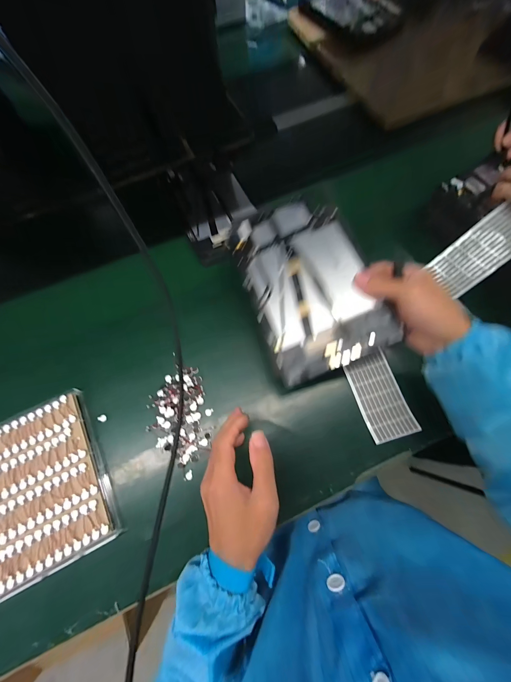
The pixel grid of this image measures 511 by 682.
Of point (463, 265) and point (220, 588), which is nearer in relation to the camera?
point (220, 588)

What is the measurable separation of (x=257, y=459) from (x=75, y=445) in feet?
0.911

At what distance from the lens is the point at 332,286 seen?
0.321 metres

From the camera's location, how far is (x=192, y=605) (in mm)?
232

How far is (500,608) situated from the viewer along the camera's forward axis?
194 millimetres

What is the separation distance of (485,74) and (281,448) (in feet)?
4.200

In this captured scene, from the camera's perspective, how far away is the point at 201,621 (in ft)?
0.728

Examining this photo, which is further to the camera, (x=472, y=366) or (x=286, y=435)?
(x=286, y=435)

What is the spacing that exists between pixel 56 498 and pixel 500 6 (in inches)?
60.80

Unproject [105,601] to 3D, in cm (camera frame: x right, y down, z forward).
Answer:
(-19.0, 33.1, 32.3)

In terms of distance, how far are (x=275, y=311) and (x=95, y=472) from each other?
0.332 m

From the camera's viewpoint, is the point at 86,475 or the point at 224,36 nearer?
the point at 86,475

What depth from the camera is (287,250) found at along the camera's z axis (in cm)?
35.0

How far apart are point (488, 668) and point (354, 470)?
7.64 inches

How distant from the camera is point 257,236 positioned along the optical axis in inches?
14.27

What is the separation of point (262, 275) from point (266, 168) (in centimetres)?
43.3

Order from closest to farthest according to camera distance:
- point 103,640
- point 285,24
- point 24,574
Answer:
1. point 24,574
2. point 285,24
3. point 103,640

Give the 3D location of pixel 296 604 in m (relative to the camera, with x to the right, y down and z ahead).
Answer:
(0.043, 0.274, 0.266)

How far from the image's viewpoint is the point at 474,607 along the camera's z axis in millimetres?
200

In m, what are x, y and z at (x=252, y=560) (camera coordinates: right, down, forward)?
(-0.003, 0.202, 0.235)

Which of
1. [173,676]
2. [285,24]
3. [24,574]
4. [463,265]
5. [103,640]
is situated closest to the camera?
[173,676]

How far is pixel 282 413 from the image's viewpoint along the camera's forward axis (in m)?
0.391

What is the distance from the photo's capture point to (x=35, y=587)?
33.1 centimetres
